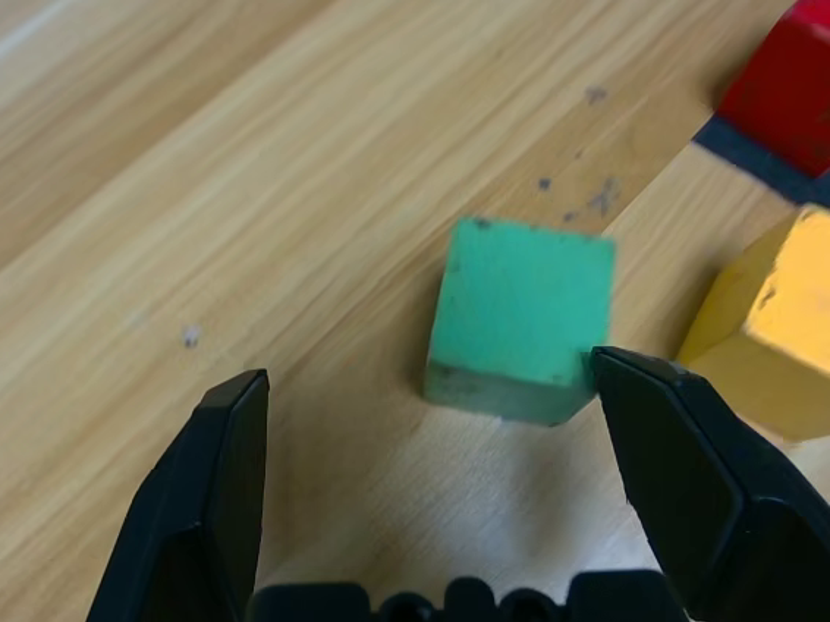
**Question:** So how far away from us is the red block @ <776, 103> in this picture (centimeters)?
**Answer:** I'd estimate 17.7 centimeters.

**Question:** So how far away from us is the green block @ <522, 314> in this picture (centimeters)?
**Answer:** I'd estimate 13.2 centimeters.

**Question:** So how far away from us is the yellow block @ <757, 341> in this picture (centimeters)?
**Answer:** I'd estimate 13.1 centimeters.

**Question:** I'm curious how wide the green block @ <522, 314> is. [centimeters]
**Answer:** That'd be about 3.8 centimeters.

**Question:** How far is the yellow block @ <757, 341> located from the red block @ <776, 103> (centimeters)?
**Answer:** Just about 9.4 centimeters.

